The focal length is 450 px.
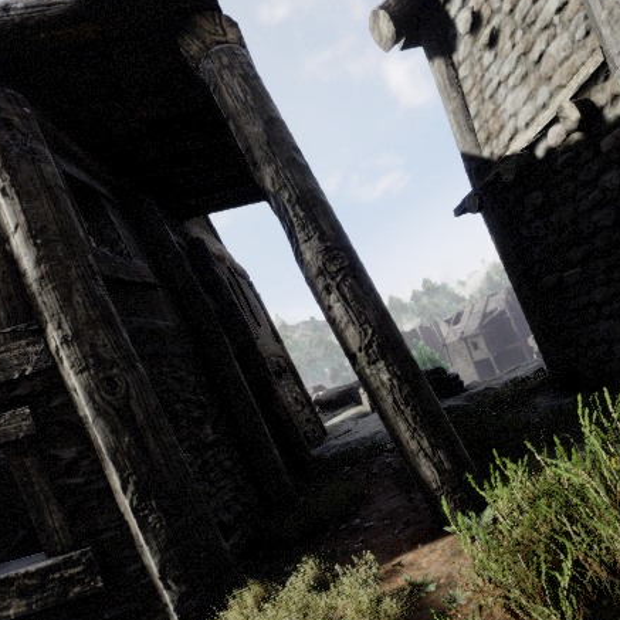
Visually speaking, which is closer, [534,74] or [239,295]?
[534,74]

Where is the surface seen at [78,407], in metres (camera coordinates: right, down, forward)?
(-1.71, 0.74, 3.56)

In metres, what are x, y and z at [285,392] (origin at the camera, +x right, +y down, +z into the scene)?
(-0.51, 2.00, 10.95)

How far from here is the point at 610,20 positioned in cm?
391

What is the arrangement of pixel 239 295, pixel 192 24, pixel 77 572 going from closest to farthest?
pixel 77 572
pixel 192 24
pixel 239 295

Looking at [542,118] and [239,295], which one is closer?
[542,118]

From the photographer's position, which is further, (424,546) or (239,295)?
(239,295)

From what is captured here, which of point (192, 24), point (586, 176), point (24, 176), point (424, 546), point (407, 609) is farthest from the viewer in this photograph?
point (586, 176)

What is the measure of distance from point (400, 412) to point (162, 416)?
1872mm

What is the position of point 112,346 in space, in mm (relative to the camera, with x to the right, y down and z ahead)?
(-1493, 294, 3653)

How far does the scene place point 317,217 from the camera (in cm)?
350

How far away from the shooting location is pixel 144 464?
11.2 feet

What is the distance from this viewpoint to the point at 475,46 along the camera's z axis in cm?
591

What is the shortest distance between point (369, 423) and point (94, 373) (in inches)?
350

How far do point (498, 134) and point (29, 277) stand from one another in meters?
5.53

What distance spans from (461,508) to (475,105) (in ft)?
17.7

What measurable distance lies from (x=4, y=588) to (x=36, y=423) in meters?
1.16

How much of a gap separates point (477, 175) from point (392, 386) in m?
4.41

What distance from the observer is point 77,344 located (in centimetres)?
358

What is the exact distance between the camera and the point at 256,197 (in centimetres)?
844

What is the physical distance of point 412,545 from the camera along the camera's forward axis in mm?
3174

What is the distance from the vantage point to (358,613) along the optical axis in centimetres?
226

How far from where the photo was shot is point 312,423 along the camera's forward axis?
39.5 ft
